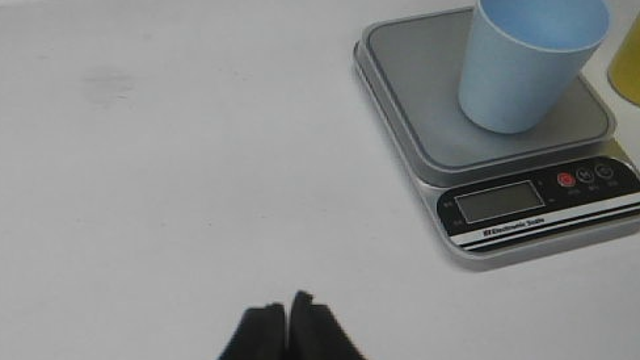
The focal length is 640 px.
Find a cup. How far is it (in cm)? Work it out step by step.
Pixel: (539, 21)
Edges: (473, 11), (569, 82)
Apparent span = √((569 - 473)² + (82 - 11)²) = 119 px
Actual span ≈ 7.0 cm
Distance = focal length × actual span / apparent span = 640 × 7.0 / 119 = 37.6 cm
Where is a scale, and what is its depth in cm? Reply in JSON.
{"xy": [551, 188], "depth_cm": 42.3}
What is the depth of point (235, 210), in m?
0.429
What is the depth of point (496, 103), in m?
0.401
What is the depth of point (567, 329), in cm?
38.6
